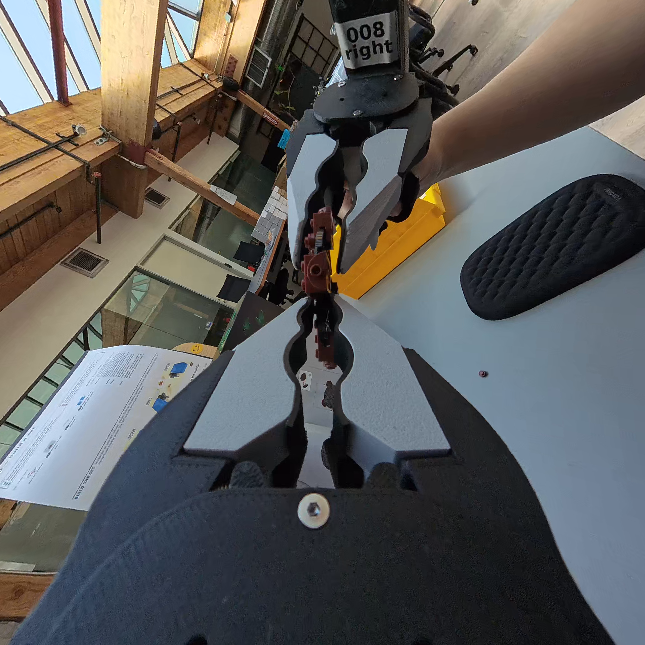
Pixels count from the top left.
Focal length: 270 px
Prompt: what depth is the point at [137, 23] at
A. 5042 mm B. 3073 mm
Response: B.

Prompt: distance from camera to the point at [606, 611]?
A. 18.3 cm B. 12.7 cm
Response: A.

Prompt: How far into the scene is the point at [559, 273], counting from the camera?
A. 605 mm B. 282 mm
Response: B.

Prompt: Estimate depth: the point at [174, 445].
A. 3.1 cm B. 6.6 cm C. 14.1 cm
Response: B.

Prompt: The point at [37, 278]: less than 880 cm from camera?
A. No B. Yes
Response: B.

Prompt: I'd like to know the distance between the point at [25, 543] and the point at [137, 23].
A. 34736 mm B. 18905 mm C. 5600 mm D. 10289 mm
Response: C.

